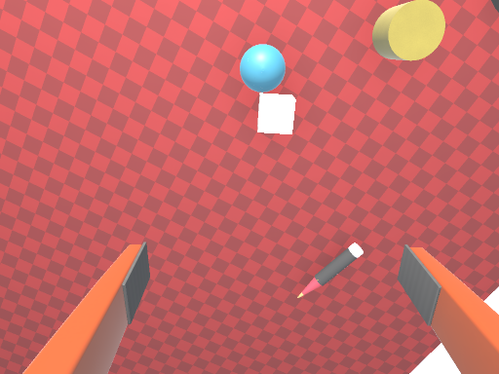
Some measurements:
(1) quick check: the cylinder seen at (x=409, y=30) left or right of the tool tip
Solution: right
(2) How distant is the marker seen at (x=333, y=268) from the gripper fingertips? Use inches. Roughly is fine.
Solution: 13 in
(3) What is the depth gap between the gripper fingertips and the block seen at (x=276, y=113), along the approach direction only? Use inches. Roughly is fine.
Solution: 9 in
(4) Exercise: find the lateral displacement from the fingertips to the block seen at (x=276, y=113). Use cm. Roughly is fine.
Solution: right by 2 cm
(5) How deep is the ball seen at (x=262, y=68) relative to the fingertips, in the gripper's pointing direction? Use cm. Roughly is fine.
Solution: 23 cm
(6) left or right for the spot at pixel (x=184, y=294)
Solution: left
